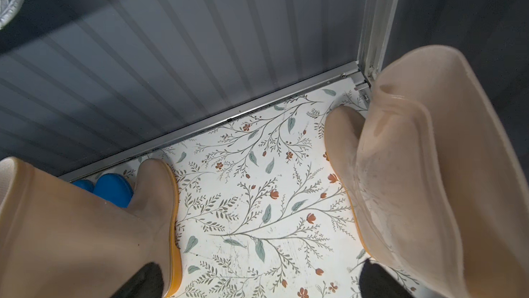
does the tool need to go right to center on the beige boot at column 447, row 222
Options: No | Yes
Yes
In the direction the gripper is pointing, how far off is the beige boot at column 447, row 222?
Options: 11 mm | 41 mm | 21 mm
41 mm
